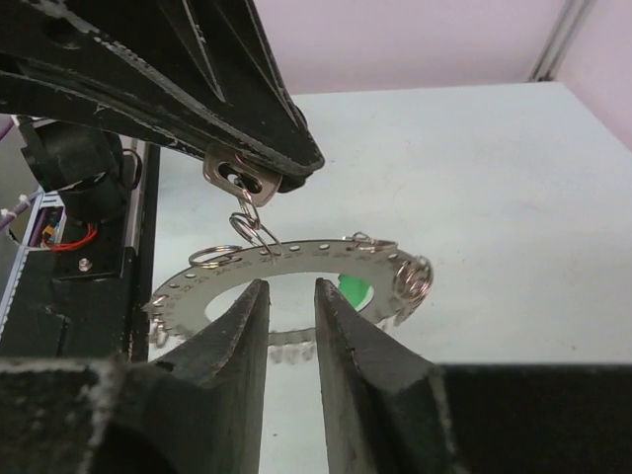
distance from the surface at x=282, y=218 to the surface at x=3, y=51 is roughly 43.0 cm
The distance between the camera and the surface at x=239, y=87 comes out to 13.4 cm.
The range from the camera to the surface at x=276, y=110 is 13.9 cm.
The image puts the surface at x=282, y=218 at a depth of 53.0 cm.
Of the pair the surface at x=240, y=392 and the surface at x=3, y=231, the one farther out is the surface at x=3, y=231.
In camera coordinates, the surface at x=29, y=119 has a depth of 36.9 cm.
The surface at x=3, y=231 and the surface at x=239, y=87 sit about 49.5 cm from each other.
